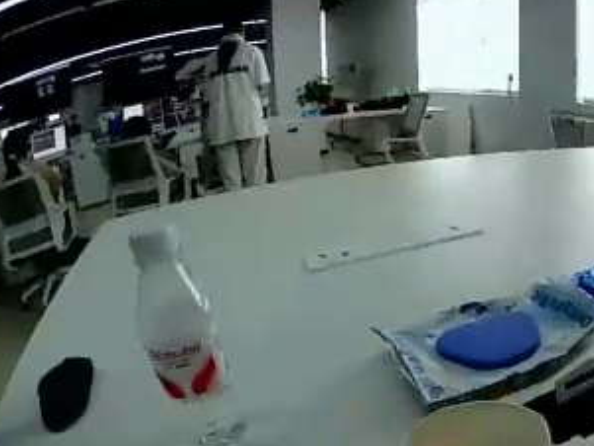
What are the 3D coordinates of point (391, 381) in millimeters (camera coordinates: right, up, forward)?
(78, -137, 335)

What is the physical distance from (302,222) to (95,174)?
487.6cm

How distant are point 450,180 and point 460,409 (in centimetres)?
84.9

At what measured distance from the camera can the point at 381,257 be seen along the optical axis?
59.0 centimetres

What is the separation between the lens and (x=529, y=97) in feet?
9.683

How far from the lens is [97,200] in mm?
4891

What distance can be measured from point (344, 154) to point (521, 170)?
3.469m

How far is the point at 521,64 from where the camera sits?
117.01 inches

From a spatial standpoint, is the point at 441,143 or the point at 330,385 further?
the point at 441,143

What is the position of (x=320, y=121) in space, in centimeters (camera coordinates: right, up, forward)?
(16.9, 84.5, 342.5)

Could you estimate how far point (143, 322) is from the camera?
25.1 centimetres

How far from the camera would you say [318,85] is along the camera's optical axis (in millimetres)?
3691

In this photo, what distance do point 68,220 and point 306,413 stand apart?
289.5 cm

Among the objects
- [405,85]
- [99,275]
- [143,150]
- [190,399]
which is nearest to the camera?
[190,399]

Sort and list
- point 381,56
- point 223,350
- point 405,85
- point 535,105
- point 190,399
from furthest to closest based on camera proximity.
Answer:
point 381,56 > point 405,85 > point 535,105 > point 223,350 > point 190,399

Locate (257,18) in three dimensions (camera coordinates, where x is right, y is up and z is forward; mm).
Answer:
(-779, 3042, 5772)

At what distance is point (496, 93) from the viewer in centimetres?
336.5

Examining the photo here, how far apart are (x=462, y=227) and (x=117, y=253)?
67.2 cm

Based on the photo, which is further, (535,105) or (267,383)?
(535,105)

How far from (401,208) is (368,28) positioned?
18.936ft

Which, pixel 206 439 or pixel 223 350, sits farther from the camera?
pixel 223 350

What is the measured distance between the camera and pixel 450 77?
13.288 ft

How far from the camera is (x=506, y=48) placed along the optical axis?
3174mm
